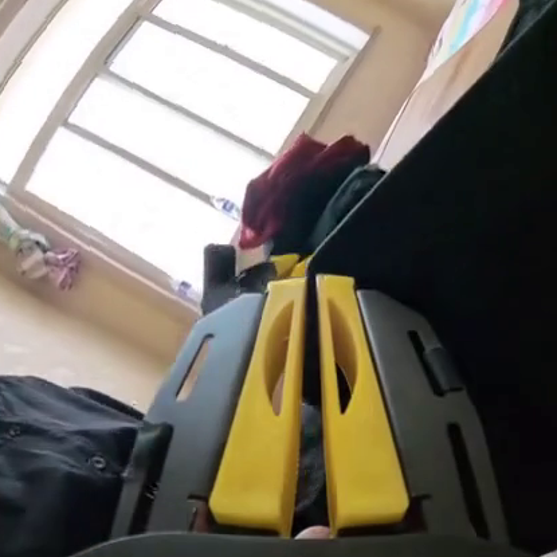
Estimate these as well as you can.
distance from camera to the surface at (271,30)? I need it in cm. 252 centimeters
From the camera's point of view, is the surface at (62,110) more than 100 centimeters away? yes
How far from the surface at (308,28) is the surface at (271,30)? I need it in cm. 28 centimeters
